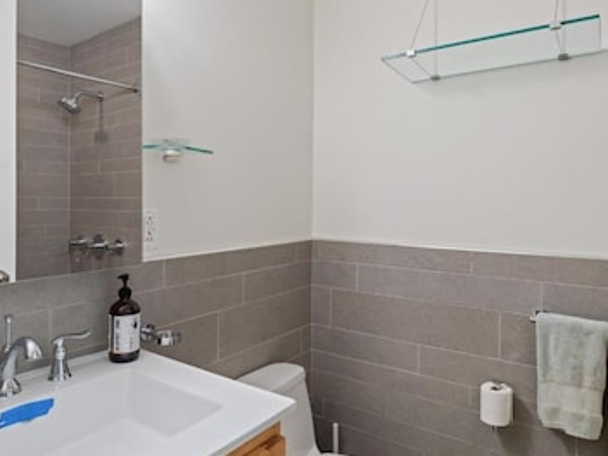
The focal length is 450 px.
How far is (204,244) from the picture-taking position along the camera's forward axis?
5.09ft

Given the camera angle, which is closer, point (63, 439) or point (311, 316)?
point (63, 439)

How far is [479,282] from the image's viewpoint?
1.64 m

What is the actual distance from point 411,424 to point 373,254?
67 centimetres

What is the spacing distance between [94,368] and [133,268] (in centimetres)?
29

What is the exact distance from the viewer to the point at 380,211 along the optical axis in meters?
1.86

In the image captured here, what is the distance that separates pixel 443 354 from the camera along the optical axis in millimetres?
1721

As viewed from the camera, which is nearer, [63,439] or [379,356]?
[63,439]

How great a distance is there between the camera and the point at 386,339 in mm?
1851

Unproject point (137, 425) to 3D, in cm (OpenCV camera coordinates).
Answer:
(-41, 49, 114)

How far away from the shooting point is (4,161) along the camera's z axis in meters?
1.04

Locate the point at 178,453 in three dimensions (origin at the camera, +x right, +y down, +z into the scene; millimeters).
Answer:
(-223, 398, 816)

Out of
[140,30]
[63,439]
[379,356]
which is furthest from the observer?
[379,356]

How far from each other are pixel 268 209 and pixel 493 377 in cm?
102

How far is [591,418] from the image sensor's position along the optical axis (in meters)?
1.40

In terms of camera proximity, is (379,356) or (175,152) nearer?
(175,152)

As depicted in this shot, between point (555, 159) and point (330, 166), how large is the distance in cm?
87

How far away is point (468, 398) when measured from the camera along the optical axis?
1676 mm

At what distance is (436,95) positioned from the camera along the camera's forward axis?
1710 millimetres

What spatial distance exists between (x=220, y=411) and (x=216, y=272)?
651 millimetres

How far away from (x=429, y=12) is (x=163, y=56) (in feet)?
3.36

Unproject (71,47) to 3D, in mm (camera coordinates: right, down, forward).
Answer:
(-611, -476, 1154)

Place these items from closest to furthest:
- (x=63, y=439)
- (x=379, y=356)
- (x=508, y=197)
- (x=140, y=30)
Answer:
(x=63, y=439), (x=140, y=30), (x=508, y=197), (x=379, y=356)
